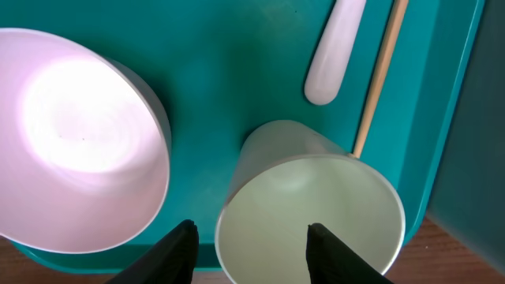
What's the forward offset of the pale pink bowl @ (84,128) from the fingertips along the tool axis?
That'd be 0.084 m.

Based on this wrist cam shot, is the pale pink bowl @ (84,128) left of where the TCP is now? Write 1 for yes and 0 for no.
1

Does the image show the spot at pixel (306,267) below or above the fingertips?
The spot at pixel (306,267) appears below the fingertips in the image.

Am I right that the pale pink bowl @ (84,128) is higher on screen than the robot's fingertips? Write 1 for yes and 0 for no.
1.

